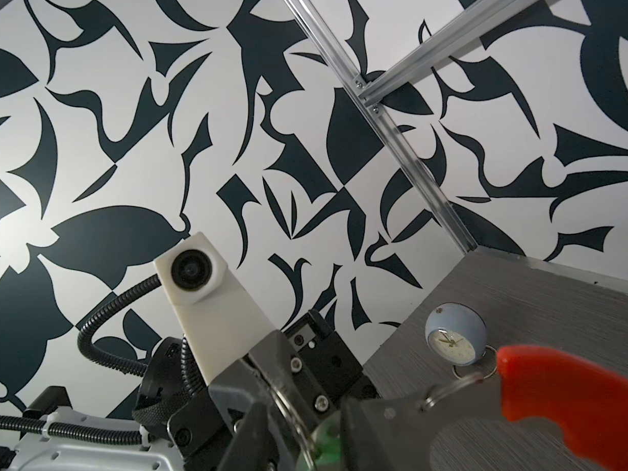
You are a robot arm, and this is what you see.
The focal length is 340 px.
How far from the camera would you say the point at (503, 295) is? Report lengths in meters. ~0.631 m
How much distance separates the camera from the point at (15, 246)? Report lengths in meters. ~0.634 m
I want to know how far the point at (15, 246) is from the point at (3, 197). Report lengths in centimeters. ~8.8 cm
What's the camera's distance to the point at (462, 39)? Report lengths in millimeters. ~415 mm
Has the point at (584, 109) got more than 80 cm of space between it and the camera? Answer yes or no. no
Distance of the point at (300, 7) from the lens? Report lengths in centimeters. ~68.1 cm
